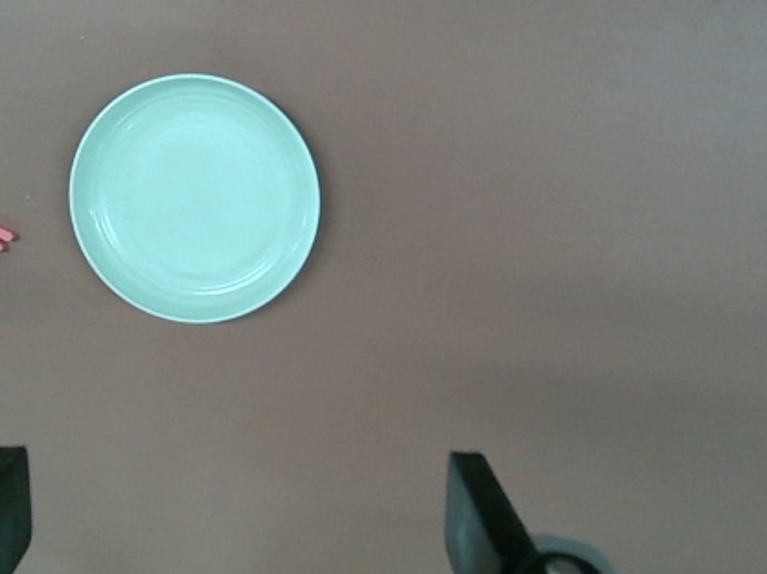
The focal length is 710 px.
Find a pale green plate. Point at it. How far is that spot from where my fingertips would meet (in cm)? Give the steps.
Where the fingertips would meet: pixel (244, 468), depth ≈ 16.4 cm
Pale green plate: pixel (195, 186), depth ≈ 57.7 cm
Ahead = object depth - fingertip depth = 57.7 - 16.4 = 41.3 cm
Right of the fingertips ≈ -6.7 cm
Down from the fingertips ≈ -7.8 cm
Distance = √(ahead² + right² + down²) = √(41.3² + (-6.7)² + (-7.8)²) = 42.6 cm
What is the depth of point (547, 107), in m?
0.553
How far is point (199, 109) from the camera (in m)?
0.562
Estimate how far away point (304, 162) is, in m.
0.552
